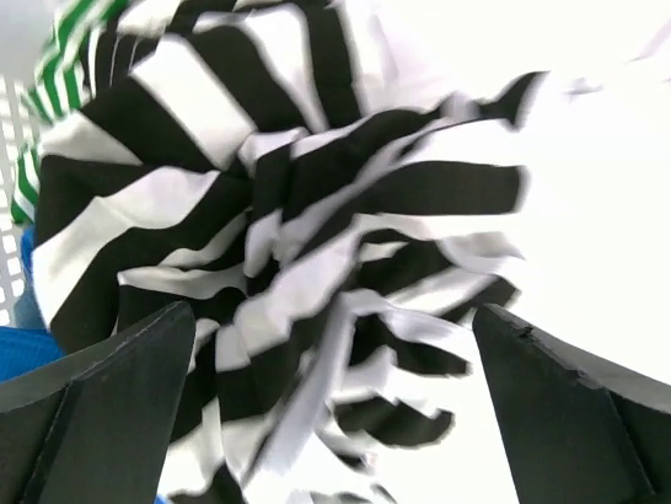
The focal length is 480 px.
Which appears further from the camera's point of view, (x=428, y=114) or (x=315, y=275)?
(x=428, y=114)

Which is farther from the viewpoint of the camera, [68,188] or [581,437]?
[68,188]

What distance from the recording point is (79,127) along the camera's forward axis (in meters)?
0.151

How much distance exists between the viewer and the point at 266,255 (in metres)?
0.170

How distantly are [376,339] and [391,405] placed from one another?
0.028 meters

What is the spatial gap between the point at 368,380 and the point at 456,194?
0.258 ft

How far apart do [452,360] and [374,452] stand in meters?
0.052

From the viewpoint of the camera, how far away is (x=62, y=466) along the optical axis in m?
0.079

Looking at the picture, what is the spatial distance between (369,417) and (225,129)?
0.122 metres

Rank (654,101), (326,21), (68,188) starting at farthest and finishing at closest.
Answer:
1. (654,101)
2. (326,21)
3. (68,188)

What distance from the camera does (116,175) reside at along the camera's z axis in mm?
155

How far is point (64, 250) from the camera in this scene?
15.8cm

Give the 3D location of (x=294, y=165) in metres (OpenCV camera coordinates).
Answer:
(-0.015, -0.031, 0.172)

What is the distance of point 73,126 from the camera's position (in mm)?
151

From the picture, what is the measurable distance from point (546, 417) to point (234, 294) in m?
0.123

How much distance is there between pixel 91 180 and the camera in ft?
0.501

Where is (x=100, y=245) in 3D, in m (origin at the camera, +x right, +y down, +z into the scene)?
(-0.079, -0.002, 0.161)

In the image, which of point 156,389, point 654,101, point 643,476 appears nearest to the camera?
point 643,476

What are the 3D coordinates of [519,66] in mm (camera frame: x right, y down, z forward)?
(137, -138, 353)

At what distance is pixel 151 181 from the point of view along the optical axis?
159mm

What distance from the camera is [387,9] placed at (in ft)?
1.053

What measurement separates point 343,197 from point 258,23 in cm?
7.0
